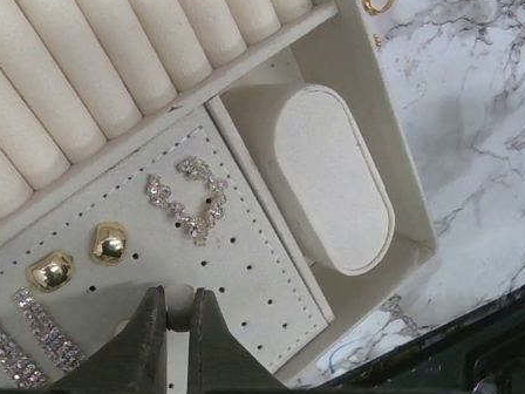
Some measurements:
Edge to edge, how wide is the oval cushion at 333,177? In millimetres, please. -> Best guess: 35 millimetres.
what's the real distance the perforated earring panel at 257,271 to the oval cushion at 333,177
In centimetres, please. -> ~4.0 centimetres
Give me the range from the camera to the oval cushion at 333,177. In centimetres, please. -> Estimated at 16.5 centimetres.
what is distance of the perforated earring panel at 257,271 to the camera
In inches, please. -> Depth: 6.7 inches.
